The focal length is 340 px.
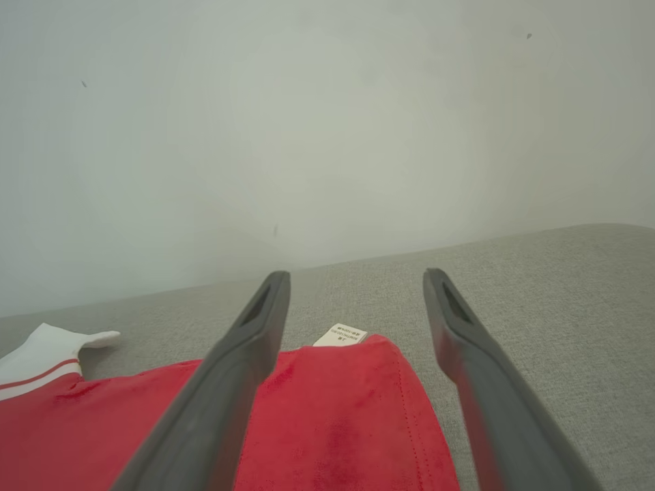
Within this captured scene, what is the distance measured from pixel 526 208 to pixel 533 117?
0.128 meters

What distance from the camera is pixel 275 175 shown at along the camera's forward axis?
0.499 meters

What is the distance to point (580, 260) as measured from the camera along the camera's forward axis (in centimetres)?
28.9

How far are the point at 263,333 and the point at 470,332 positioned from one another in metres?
0.051

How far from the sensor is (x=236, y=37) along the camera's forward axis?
436 millimetres

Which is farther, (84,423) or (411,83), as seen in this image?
(411,83)

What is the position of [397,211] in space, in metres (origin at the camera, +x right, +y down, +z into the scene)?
(0.106, -0.053, 0.500)

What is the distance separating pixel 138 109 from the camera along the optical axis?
0.483 meters

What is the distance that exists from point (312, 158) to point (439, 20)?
0.750ft

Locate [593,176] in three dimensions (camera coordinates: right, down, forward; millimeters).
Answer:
(389, -104, 447)

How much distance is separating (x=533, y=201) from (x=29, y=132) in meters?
0.729

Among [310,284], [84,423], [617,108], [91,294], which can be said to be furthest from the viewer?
[91,294]

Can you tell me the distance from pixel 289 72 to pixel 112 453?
42.8 centimetres

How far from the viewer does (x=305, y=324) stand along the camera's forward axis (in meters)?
0.279

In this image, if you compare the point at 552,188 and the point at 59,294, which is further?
the point at 59,294

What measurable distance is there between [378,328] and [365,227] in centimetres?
28.1

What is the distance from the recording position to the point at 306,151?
48.1 centimetres

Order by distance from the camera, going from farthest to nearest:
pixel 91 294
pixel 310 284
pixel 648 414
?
pixel 91 294 → pixel 310 284 → pixel 648 414

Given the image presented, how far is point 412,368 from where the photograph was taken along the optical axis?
0.198 meters

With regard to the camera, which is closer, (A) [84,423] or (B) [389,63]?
(A) [84,423]

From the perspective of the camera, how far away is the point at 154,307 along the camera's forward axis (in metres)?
0.374

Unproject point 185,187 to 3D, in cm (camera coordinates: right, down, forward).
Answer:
(-20.5, -8.3, 52.1)

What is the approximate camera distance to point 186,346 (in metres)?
0.285
